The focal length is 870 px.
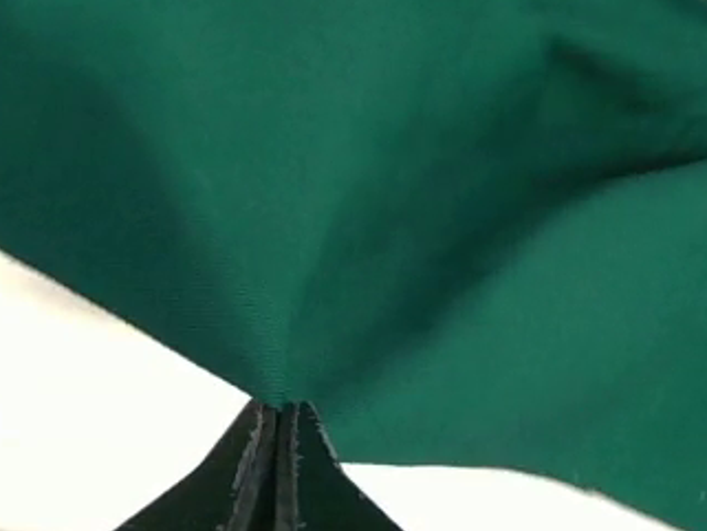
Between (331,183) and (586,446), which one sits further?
(586,446)

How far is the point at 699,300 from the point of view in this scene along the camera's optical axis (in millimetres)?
443

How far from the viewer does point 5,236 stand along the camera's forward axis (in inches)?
11.68

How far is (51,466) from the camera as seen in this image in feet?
1.084

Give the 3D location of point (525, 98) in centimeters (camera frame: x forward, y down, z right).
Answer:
(39.0, -7.3, 7.5)

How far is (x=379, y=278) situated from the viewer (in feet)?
1.211

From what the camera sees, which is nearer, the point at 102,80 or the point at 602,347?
the point at 102,80

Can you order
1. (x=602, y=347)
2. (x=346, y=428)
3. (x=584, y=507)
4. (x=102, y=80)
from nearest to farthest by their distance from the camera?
(x=102, y=80)
(x=346, y=428)
(x=602, y=347)
(x=584, y=507)

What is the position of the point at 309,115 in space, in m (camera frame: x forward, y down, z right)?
(0.327, -0.056, -0.017)

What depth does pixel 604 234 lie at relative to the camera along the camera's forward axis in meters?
0.406

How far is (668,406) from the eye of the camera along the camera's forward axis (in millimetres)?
466

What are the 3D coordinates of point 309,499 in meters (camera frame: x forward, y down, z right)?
(0.096, 0.026, -0.005)

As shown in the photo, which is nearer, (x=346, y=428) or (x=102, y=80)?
(x=102, y=80)

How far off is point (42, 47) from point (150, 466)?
17.1 cm

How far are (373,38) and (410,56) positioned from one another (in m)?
0.019

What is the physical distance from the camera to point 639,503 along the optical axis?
48.4 centimetres

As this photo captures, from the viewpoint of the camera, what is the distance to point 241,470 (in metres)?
0.106

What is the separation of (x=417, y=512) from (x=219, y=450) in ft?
1.117

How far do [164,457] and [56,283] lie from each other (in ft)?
0.294

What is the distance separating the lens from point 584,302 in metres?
0.406

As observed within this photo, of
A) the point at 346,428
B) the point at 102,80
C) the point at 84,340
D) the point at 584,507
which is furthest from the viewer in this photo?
the point at 584,507

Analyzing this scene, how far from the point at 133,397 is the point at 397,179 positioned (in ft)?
0.454

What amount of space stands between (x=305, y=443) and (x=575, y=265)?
0.304 m
